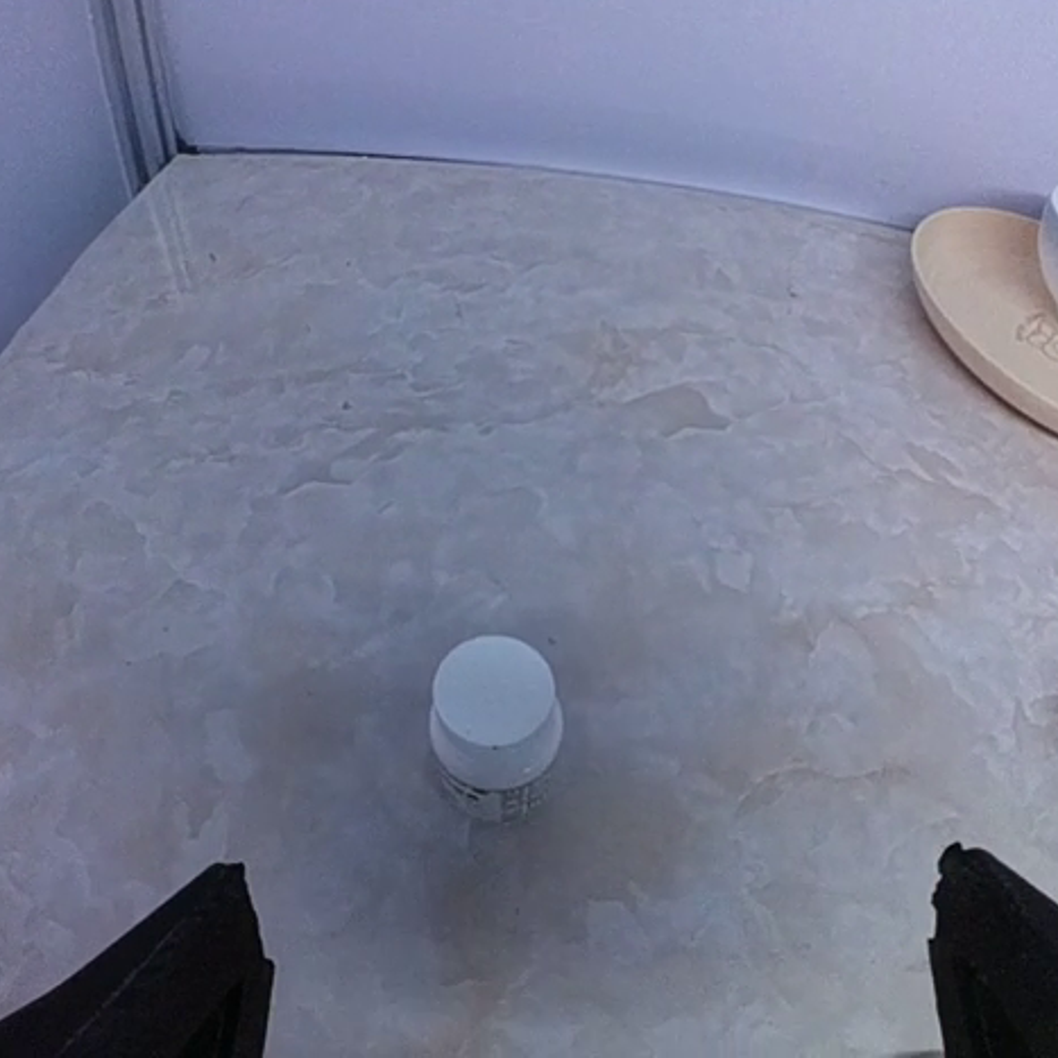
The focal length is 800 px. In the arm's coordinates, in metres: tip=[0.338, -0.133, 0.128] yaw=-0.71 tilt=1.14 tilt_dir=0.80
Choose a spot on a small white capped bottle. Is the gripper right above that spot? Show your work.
Small white capped bottle: at (490, 728)
Where the gripper would land: (542, 991)
Offset right in the image: about -0.015 m
Offset up in the image: about 0.053 m
Image right, in the arm's axes = (cos(yaw), sin(yaw)) = (cos(-0.71), sin(-0.71)) = (0.758, -0.652)
Image up, in the arm's axes = (-sin(yaw), cos(yaw)) = (0.652, 0.758)
Move = offset right * image right + offset up * image up = -0.015 * (0.758, -0.652) + 0.053 * (0.652, 0.758) = (0.023, 0.050) m
New position = tip + move = (0.338, -0.133) + (0.023, 0.050) = (0.361, -0.083) m
Length of the move = sqrt(0.023^2 + 0.050^2) = 0.055 m
Lined up (within 0.02 m)? 0.055 >= 0.02, so no
